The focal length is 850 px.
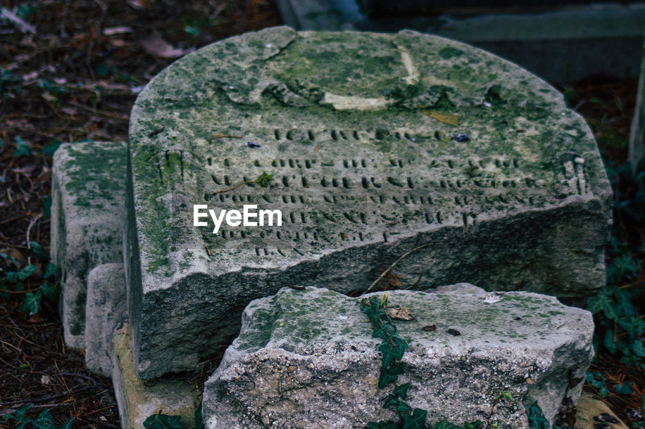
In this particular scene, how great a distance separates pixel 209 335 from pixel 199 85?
967mm

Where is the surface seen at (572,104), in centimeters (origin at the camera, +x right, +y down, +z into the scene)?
(134, -59, 462)

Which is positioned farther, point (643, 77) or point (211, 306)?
point (643, 77)

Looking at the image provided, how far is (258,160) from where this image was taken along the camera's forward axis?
8.87ft

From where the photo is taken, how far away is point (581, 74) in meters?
4.84

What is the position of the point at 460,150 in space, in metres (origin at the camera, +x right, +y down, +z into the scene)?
(0.45, -0.21, 2.80)

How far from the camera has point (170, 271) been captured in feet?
7.59

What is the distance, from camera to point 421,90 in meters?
3.03

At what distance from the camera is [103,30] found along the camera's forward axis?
526 cm

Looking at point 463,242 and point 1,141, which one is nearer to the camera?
point 463,242

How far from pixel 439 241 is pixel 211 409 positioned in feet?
2.85

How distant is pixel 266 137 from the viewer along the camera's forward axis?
280 centimetres

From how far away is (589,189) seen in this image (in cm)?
265

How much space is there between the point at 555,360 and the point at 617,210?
1.52m

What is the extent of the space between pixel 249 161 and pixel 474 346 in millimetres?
976

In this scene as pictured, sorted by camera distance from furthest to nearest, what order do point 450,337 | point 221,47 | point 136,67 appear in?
1. point 136,67
2. point 221,47
3. point 450,337

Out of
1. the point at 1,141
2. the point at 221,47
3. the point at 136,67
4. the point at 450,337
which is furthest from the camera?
the point at 136,67

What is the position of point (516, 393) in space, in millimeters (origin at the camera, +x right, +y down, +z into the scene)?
(488, 451, 2151)

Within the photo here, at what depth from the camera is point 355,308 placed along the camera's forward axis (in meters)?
2.30

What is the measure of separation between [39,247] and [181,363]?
1109 mm

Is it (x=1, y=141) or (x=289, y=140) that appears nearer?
(x=289, y=140)

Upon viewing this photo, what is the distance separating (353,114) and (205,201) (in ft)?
2.17

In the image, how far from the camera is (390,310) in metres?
2.28
